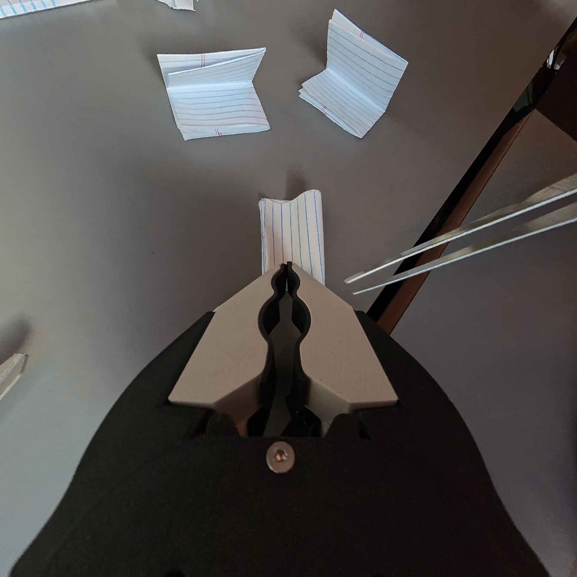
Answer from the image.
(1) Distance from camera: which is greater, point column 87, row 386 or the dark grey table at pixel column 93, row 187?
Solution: dark grey table at pixel column 93, row 187
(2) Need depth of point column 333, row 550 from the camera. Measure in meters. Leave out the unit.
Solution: 0.039
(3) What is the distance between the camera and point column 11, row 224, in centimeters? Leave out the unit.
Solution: 13.2
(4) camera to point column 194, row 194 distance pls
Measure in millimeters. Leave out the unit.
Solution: 158
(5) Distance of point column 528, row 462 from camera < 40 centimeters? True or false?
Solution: true
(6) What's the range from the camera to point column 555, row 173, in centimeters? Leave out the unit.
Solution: 23.7
